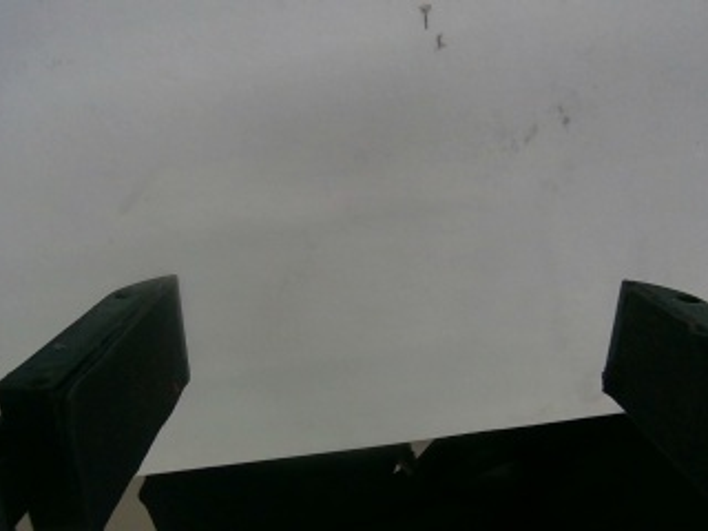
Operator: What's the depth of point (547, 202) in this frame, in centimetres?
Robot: Around 17.9 centimetres.
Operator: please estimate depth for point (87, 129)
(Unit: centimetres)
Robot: Depth: 17.2 centimetres.
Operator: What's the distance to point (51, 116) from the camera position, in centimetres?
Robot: Roughly 17.0 centimetres.
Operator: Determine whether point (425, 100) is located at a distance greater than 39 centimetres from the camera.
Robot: no
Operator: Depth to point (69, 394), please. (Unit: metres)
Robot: 0.060 metres or so.
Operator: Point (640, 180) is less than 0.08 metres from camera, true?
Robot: no
